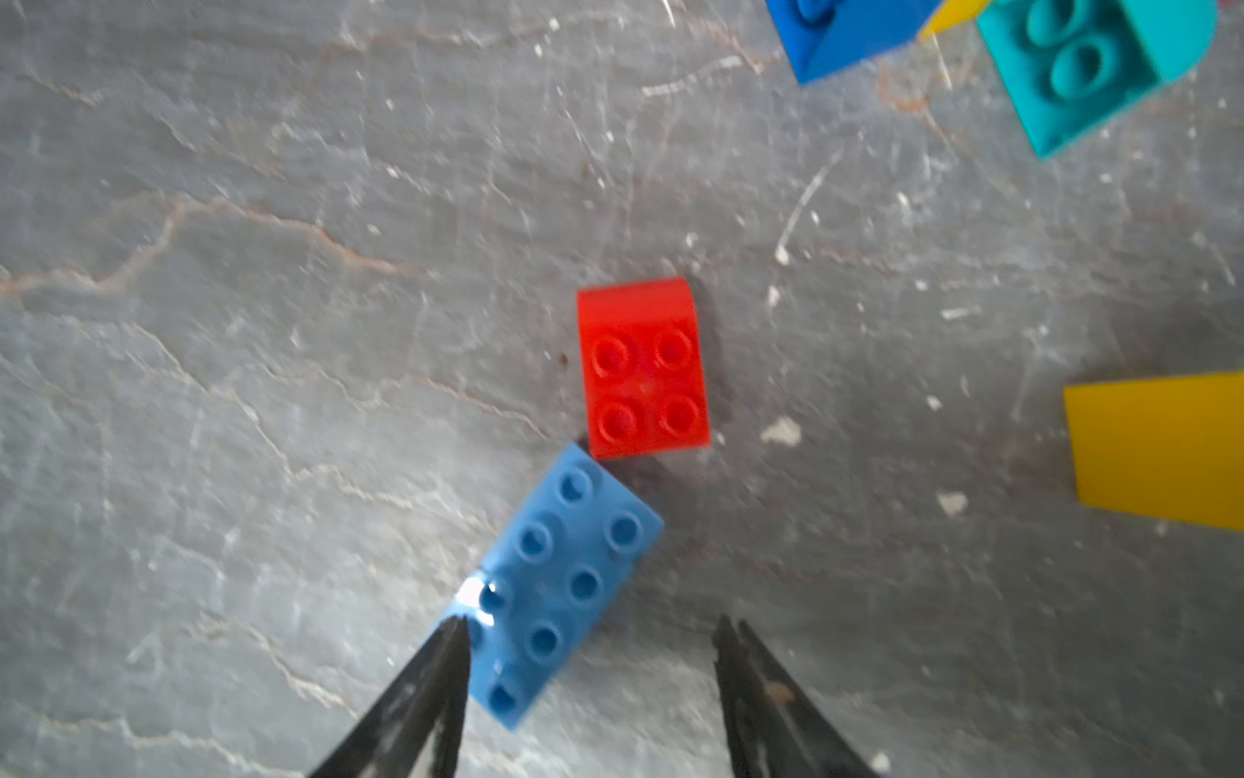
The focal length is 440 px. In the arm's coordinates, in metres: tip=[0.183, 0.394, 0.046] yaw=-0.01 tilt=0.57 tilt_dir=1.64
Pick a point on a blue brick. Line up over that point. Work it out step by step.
Blue brick: pixel (558, 579)
Spot straight below the gripper: (604, 616)
Gap right in the picture ≈ -0.012 m
Gap up in the picture ≈ 0.008 m
Picture right, in the arm's axes = (cos(yaw), sin(yaw)) = (cos(-0.01), sin(-0.01)) = (1.000, -0.010)
Picture up, in the arm's axes = (-sin(yaw), cos(yaw)) = (0.010, 1.000)
Move = gap right × picture right + gap up × picture up = -0.012 × (1.000, -0.010) + 0.008 × (0.010, 1.000) = (-0.012, 0.008) m
New position = tip + move = (0.183, 0.394) + (-0.012, 0.008) = (0.171, 0.402) m
Distance to move = √((-0.012)² + 0.008²) = 0.014 m
Already lined up (within 0.02 m)? 0.014 < 0.02, so yes
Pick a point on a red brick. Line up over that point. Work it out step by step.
Red brick: pixel (643, 365)
Spot straight below the gripper: (604, 616)
Gap right in the picture ≈ 0.009 m
Gap up in the picture ≈ 0.058 m
Picture right, in the arm's axes = (cos(yaw), sin(yaw)) = (cos(-0.01), sin(-0.01)) = (1.000, -0.010)
Picture up, in the arm's axes = (-sin(yaw), cos(yaw)) = (0.010, 1.000)
Move = gap right × picture right + gap up × picture up = 0.009 × (1.000, -0.010) + 0.058 × (0.010, 1.000) = (0.010, 0.058) m
New position = tip + move = (0.183, 0.394) + (0.010, 0.058) = (0.193, 0.452) m
Distance to move = √(0.010² + 0.058²) = 0.059 m
Already lined up (within 0.02 m)? 0.059 ≥ 0.02, so no
